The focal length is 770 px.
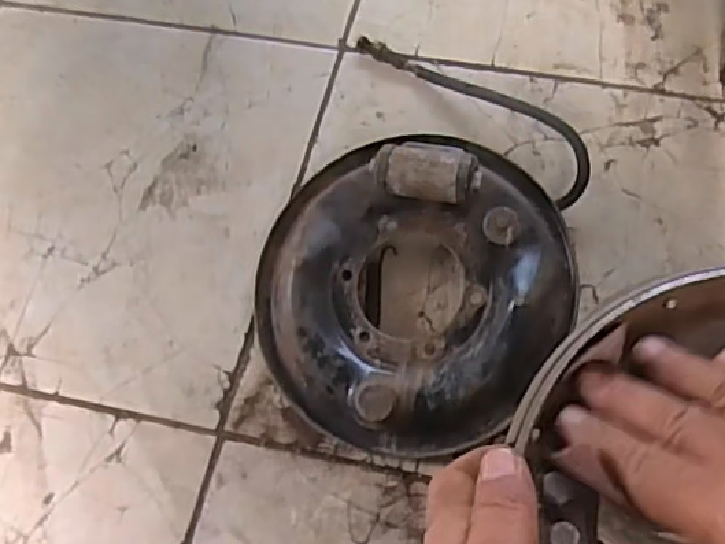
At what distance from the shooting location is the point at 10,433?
2.300ft

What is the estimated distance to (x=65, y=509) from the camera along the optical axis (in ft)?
2.206

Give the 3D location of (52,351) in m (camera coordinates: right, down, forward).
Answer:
(-0.277, 0.070, 0.724)

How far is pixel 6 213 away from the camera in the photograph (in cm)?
78.4

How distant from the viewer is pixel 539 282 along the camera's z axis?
62.3 cm

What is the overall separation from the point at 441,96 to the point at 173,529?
459 mm

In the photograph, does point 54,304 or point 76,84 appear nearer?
point 54,304

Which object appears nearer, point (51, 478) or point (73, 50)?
point (51, 478)

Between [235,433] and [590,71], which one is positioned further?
[590,71]

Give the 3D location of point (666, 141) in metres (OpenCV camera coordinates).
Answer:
(0.291, -0.124, 0.710)

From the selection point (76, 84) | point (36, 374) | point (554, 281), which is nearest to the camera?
point (554, 281)

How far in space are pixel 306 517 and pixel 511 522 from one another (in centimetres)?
40.9

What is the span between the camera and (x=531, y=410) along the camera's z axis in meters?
0.301

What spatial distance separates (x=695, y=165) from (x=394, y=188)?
29.2 centimetres

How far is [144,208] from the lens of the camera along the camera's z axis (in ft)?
2.498

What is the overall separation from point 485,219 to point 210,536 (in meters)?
0.341

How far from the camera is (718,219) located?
0.674 meters

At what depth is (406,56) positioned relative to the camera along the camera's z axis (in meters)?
0.779

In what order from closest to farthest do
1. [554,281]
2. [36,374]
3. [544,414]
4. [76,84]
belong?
1. [544,414]
2. [554,281]
3. [36,374]
4. [76,84]

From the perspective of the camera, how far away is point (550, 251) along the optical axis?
638mm

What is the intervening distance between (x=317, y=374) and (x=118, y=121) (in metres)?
0.349

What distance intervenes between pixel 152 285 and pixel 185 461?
6.51 inches

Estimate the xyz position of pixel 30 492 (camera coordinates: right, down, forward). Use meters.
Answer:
(-0.274, 0.183, 0.679)
